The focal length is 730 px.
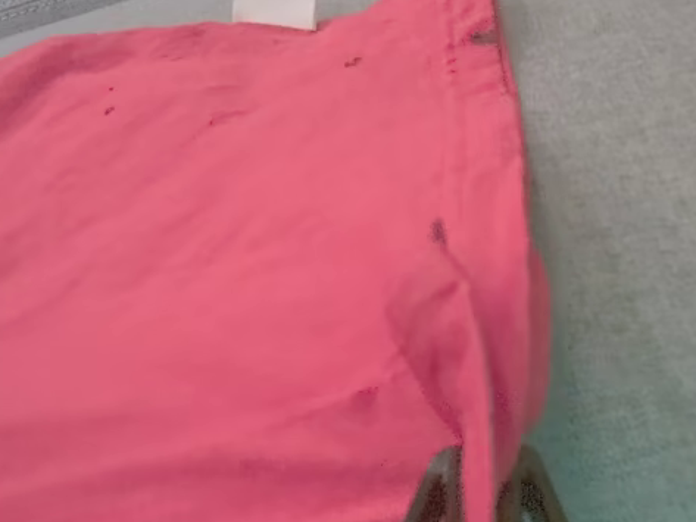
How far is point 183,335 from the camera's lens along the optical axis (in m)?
0.161

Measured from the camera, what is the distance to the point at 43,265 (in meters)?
0.199

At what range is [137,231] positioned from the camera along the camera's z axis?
19.7 centimetres

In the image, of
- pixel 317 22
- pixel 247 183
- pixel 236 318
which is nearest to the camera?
pixel 236 318

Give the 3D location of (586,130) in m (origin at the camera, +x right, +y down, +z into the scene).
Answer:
(0.061, -0.034, 0.188)

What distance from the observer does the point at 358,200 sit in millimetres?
180

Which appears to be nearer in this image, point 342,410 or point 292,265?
point 342,410

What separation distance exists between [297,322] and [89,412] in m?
0.045

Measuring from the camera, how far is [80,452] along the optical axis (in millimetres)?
147

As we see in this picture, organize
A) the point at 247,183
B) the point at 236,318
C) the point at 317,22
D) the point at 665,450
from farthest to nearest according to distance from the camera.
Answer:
the point at 317,22 > the point at 247,183 > the point at 236,318 > the point at 665,450

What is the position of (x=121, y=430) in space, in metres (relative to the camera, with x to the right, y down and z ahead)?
(-0.044, 0.033, 0.147)

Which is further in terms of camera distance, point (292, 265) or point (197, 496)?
point (292, 265)

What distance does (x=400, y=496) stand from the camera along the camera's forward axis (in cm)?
11.9

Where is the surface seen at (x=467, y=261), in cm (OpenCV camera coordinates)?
(2.3, 0.0, 14.1)

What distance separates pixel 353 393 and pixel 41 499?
0.062 m

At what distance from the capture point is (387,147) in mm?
193

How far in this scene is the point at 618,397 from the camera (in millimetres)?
131

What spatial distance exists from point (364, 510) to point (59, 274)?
0.110 meters

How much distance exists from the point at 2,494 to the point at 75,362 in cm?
3.2

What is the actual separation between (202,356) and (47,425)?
1.29 inches

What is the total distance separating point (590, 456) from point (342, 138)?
0.367 ft

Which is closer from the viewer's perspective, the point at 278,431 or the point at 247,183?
the point at 278,431

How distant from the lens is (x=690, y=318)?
139 mm
